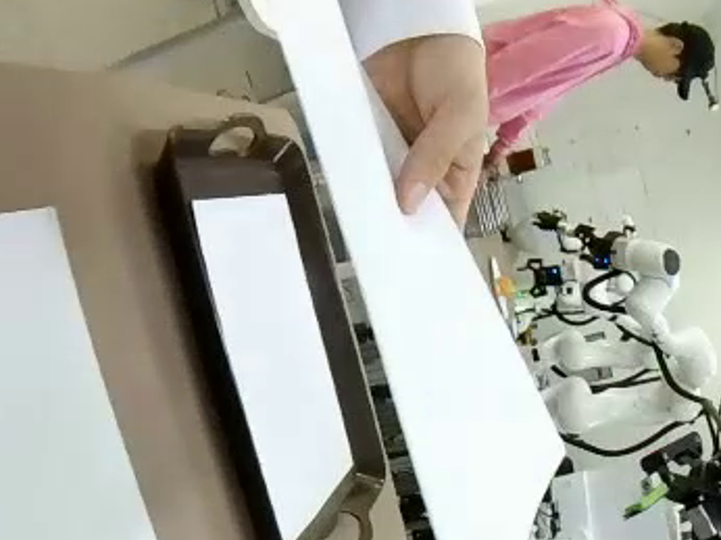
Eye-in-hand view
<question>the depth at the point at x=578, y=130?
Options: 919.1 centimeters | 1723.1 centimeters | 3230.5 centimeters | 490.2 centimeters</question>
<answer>490.2 centimeters</answer>
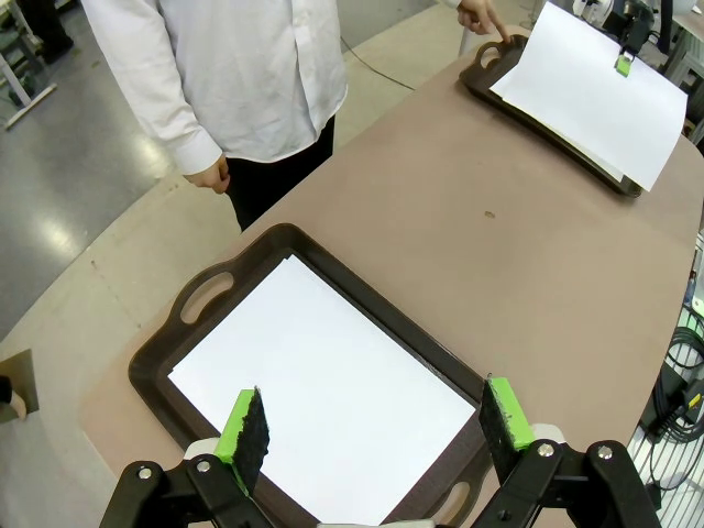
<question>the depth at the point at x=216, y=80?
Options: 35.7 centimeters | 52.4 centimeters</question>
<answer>52.4 centimeters</answer>
